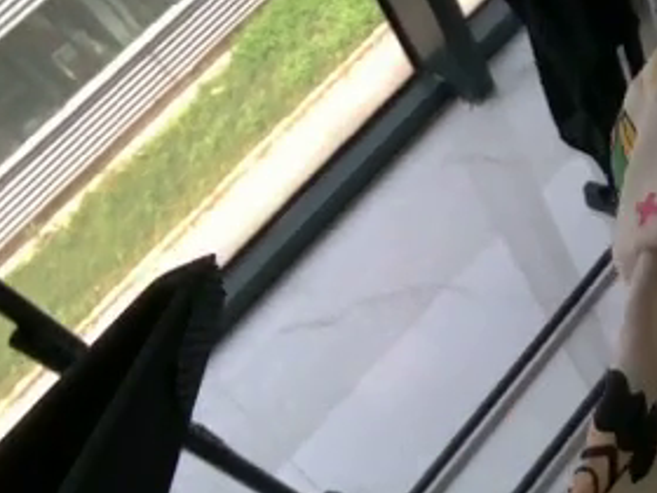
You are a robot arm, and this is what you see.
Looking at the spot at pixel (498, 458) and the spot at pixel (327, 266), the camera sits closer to the spot at pixel (498, 458).
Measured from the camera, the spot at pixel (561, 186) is 1.24 metres away.
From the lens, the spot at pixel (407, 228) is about 1.33 metres away.
